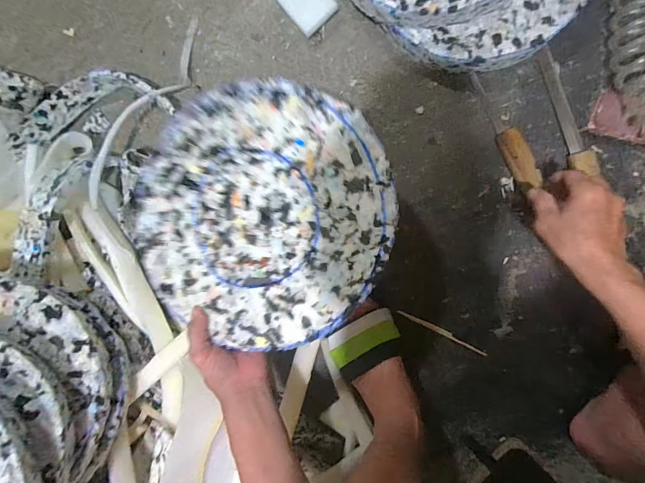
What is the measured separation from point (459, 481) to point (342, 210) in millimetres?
471

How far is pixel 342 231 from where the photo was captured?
1.300ft

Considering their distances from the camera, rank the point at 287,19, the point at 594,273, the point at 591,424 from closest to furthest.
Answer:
the point at 594,273
the point at 591,424
the point at 287,19

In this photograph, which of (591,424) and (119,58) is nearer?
(591,424)

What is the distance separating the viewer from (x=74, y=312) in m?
0.465

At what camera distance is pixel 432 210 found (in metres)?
0.536

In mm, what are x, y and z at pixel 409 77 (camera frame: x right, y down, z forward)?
(128, -240, 528)

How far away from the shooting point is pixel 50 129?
56.4cm

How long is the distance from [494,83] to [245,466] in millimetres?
581

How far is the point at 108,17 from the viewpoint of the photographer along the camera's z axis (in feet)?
1.911

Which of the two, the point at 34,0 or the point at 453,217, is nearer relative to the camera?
the point at 453,217

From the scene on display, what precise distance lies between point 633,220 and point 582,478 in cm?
40.4

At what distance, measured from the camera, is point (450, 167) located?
0.529 meters

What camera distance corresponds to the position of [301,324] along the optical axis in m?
0.398

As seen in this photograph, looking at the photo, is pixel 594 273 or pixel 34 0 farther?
pixel 34 0

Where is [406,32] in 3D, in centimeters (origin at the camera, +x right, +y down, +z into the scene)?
(11.4, -28.2, 48.8)

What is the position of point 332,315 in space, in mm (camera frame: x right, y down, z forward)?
(11, 81, 391)

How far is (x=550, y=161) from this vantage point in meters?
0.513

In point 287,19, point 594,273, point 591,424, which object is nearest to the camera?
point 594,273

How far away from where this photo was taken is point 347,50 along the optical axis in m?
0.539

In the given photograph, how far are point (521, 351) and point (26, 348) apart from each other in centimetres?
65.6

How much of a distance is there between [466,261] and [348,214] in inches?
9.49

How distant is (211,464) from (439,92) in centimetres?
61.5
